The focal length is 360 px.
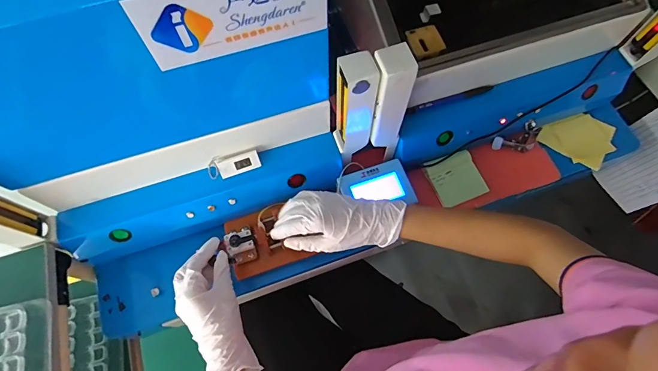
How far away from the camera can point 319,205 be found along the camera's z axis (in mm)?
461

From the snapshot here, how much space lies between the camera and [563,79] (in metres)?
0.566

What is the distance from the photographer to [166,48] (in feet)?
1.037

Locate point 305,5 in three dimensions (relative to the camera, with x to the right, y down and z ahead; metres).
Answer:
(-0.021, -0.160, 0.325)

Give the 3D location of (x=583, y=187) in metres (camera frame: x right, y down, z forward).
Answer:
(0.793, 0.007, 1.135)

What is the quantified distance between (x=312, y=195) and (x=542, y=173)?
1.237 ft

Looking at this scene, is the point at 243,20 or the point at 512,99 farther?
the point at 512,99

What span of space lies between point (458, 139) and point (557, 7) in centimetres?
26.3

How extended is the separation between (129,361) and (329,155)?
456 millimetres

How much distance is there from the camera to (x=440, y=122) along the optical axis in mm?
545

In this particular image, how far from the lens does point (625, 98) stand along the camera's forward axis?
67.3 centimetres

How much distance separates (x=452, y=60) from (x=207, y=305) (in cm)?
44.1

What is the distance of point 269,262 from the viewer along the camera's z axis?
541 mm

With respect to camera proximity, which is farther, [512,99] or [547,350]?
[512,99]

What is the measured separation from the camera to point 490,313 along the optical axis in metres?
1.156

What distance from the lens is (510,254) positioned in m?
0.440

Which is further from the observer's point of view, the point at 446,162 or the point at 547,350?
the point at 446,162

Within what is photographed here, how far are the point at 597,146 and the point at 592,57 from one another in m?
0.143

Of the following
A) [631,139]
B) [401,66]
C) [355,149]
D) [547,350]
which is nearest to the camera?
[547,350]

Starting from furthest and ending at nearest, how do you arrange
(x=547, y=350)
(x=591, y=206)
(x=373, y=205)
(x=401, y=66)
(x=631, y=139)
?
(x=591, y=206)
(x=631, y=139)
(x=373, y=205)
(x=401, y=66)
(x=547, y=350)

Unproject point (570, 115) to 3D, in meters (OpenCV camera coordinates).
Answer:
(0.427, -0.124, 0.646)

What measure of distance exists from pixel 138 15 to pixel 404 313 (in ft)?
1.946

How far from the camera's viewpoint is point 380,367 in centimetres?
46.5
